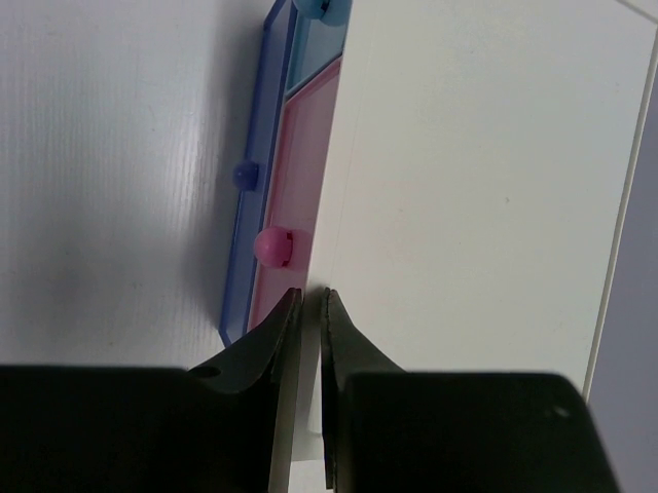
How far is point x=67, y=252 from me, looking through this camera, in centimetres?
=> 25.1 centimetres
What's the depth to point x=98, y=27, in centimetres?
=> 24.3 centimetres
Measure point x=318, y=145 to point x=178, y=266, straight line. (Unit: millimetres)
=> 166 millimetres
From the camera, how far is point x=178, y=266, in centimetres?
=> 27.8 centimetres
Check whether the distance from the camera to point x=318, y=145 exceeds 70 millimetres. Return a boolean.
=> True
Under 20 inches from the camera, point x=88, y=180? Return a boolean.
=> True
